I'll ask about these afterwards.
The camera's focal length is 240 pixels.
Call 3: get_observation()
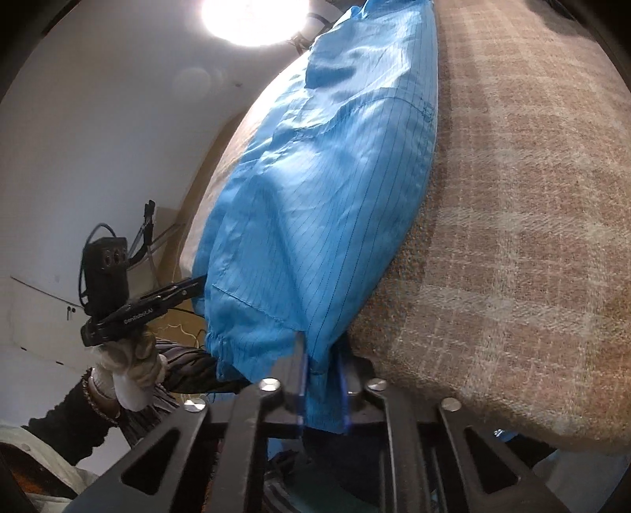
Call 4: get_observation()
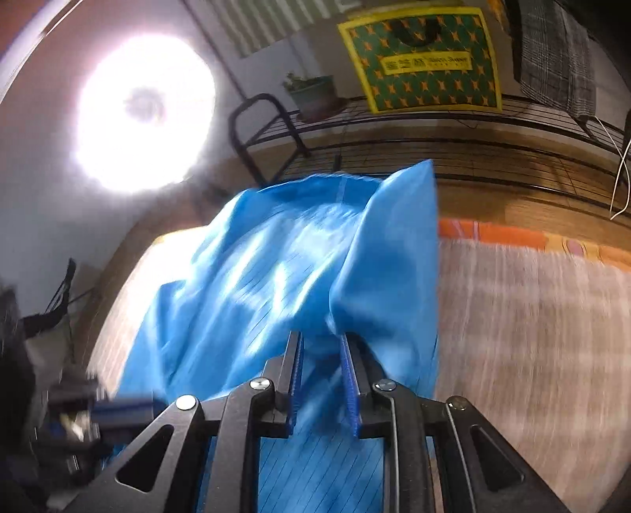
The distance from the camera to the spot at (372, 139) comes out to 88.1 cm.
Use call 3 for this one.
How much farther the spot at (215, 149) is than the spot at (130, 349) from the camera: 193.6 cm.
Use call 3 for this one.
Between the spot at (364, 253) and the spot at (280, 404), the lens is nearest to the spot at (280, 404).
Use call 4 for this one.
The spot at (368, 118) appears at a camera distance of 54.4 cm.
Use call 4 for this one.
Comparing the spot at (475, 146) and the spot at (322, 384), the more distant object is the spot at (475, 146).
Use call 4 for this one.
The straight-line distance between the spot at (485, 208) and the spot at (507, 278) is 59.1 cm.
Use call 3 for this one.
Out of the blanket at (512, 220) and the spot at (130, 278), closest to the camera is the blanket at (512, 220).
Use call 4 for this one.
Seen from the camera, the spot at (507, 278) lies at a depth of 11.4 cm.
